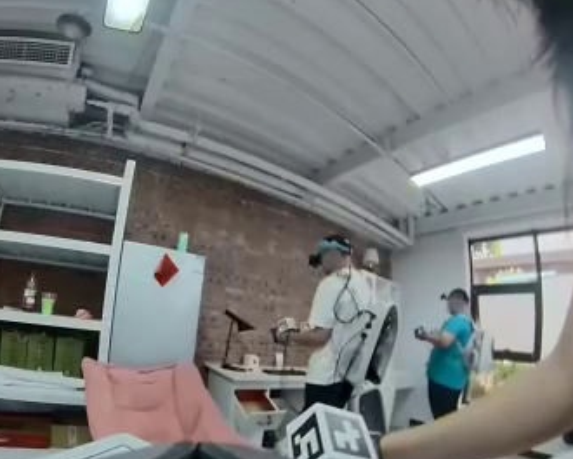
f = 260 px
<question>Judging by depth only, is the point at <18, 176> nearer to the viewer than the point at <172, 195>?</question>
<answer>Yep</answer>
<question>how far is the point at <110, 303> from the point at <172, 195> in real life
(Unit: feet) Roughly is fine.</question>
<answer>5ft</answer>
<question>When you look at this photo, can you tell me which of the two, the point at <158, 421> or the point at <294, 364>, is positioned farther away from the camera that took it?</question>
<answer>The point at <294, 364></answer>
